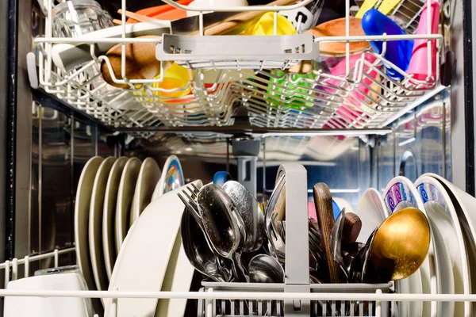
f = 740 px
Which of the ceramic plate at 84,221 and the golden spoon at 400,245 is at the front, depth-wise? the golden spoon
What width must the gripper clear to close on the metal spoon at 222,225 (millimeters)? ~35 millimeters
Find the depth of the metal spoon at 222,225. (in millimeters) ~697 millimeters
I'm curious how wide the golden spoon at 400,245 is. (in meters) ~0.050 meters
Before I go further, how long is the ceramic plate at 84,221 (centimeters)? ~19.7 centimeters
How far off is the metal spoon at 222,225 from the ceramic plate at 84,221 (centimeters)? ~31.5 centimeters
